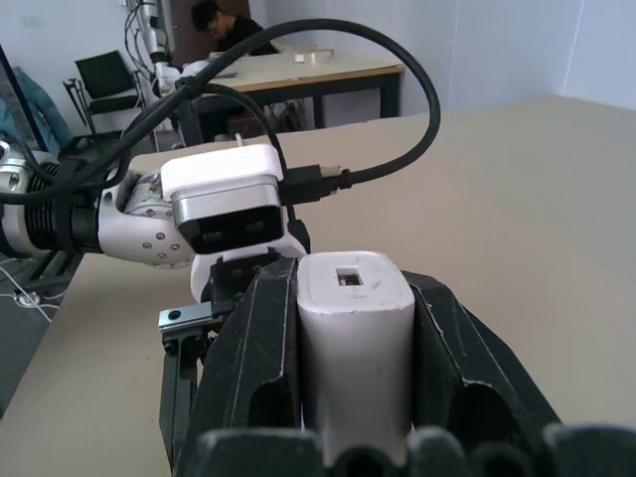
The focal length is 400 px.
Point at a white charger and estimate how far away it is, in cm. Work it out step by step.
Pixel: (355, 329)
Edges: (303, 357), (411, 355)
Apparent size = √((411 − 303)² + (357 − 355)²) = 108 px
Real size ≈ 2.0 cm
Depth = focal length × real size / apparent size = 400 × 2.0 / 108 = 7.4 cm
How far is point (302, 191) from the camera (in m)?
0.192
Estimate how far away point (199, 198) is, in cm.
16.0
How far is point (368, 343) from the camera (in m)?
0.070
